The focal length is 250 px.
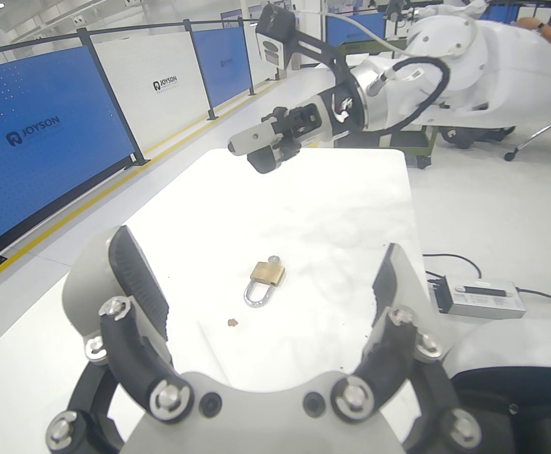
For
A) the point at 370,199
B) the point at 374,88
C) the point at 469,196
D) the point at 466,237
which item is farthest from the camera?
the point at 469,196

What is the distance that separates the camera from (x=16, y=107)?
145.5 cm

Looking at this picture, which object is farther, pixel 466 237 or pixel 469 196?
pixel 469 196

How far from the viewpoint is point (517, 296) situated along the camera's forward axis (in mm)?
839

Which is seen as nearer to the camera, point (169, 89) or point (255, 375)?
point (255, 375)

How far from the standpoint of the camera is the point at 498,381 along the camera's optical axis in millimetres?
464

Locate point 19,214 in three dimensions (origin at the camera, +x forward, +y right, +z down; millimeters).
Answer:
(1557, -1771, -86)

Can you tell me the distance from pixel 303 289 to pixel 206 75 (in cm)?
363.9

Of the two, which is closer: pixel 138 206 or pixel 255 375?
pixel 255 375

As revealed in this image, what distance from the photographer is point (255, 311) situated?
329 mm

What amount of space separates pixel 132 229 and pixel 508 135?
2896 mm

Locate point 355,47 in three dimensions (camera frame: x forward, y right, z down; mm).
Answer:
(1520, 506, -1130)

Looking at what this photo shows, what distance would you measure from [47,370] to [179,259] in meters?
0.228

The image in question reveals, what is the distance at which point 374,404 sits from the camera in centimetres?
5.7

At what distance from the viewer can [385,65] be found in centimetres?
24.8

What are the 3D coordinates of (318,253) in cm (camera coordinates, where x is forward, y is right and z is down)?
(39.8, 7.0, 4.4)

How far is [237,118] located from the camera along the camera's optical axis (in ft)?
10.899

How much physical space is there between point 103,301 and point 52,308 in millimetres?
422

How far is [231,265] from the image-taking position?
1.314ft

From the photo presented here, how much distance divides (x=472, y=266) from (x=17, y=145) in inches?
108.01

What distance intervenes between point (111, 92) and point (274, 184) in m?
2.326

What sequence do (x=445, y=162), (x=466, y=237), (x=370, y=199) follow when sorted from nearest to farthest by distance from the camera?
(x=370, y=199), (x=466, y=237), (x=445, y=162)

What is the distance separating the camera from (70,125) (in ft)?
5.895
